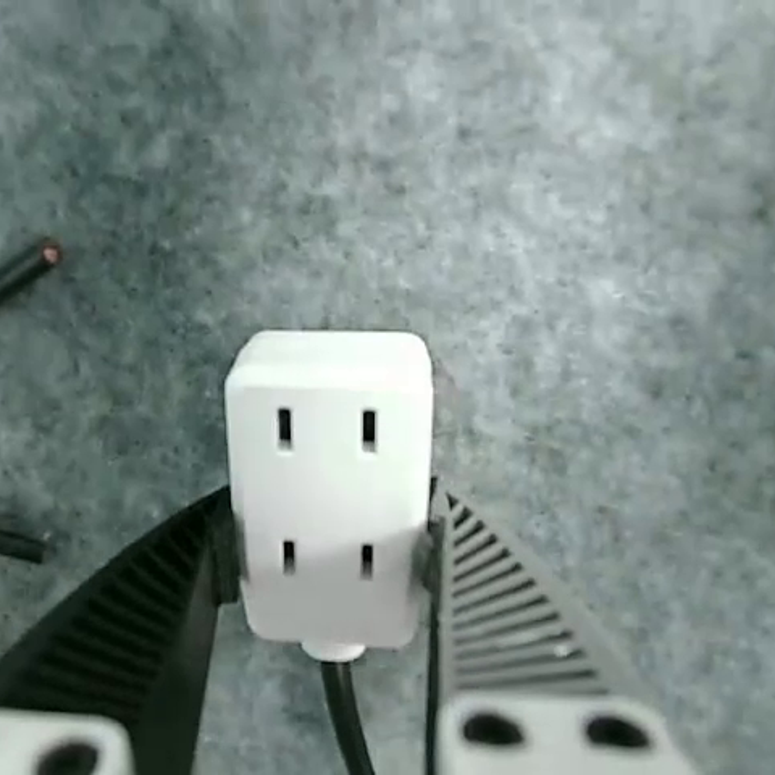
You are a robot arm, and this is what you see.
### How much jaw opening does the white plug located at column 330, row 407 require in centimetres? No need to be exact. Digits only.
3

